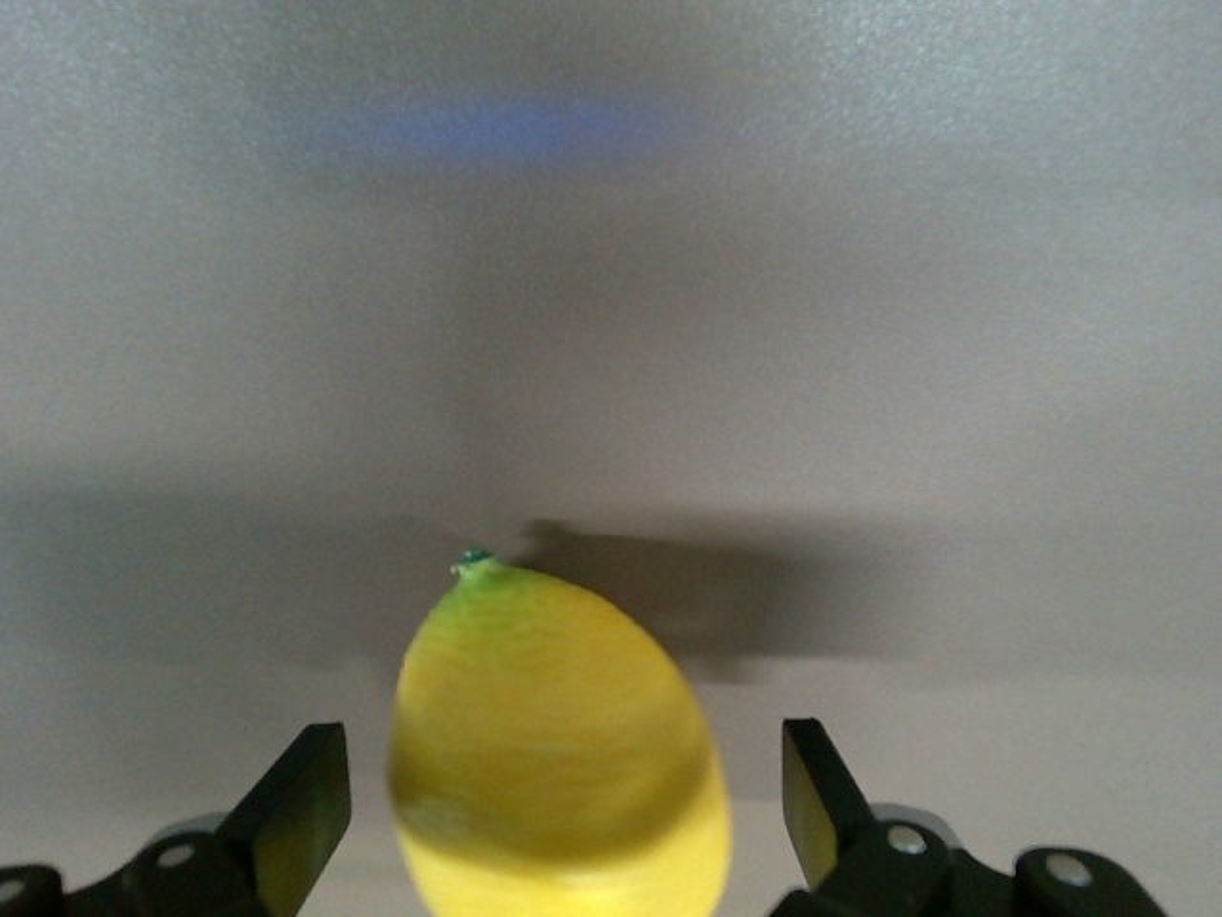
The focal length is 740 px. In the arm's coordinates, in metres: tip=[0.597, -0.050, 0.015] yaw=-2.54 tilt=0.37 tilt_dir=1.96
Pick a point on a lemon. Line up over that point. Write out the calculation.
Lemon: pixel (558, 782)
Where the gripper would land: (575, 680)
Error right in the image ~ 0.003 m
Error up in the image ~ 0.020 m, after correcting for the viewing angle (in raw pixels, the point is below the landing spot)
Image right, in the arm's axes = (cos(yaw), sin(yaw)) = (cos(-2.54), sin(-2.54)) = (-0.824, -0.566)
Image up, in the arm's axes = (-sin(yaw), cos(yaw)) = (0.566, -0.824)
Move = error right * image right + error up * image up = 0.003 * (-0.824, -0.566) + 0.020 * (0.566, -0.824) = (0.009, -0.018) m
Goal = tip + move = (0.597, -0.050) + (0.009, -0.018) = (0.606, -0.068) m
Distance to move = sqrt(0.009**2 + (-0.018)**2) = 0.02012 m
Already lined up (within 0.02 m)? 0.02012 >= 0.02, so no
